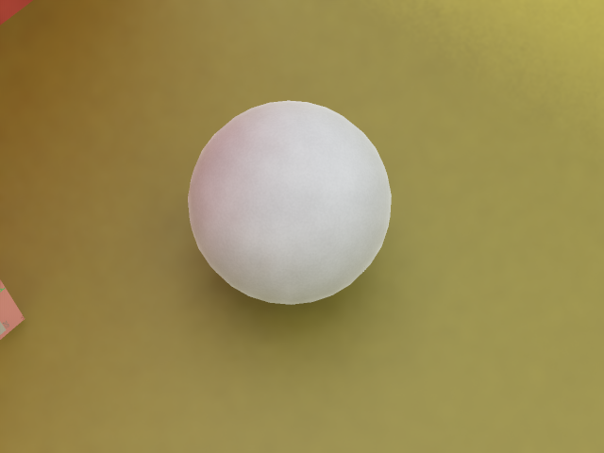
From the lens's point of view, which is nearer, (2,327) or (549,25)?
(2,327)

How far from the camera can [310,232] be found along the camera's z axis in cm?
31.3

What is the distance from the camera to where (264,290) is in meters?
0.327

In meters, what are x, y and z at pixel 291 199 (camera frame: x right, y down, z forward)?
(-0.003, -0.008, 0.310)

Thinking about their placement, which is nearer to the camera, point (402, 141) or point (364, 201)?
point (364, 201)

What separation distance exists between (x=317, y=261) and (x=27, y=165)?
0.135 metres

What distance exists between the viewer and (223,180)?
31.8 centimetres

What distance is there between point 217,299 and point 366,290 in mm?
53

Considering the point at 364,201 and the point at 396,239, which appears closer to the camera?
the point at 364,201

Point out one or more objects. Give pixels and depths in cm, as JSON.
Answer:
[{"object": "ball", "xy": [289, 202], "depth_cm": 31.0}]

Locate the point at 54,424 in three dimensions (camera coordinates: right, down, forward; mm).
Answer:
(-83, 66, 344)

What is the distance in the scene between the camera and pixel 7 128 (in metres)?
0.397

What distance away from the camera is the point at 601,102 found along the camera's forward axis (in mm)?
405

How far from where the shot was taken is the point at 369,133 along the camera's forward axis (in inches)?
15.64

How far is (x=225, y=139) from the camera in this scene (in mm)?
326

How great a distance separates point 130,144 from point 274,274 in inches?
4.12

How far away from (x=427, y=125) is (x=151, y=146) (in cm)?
10.8

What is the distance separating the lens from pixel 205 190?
323mm
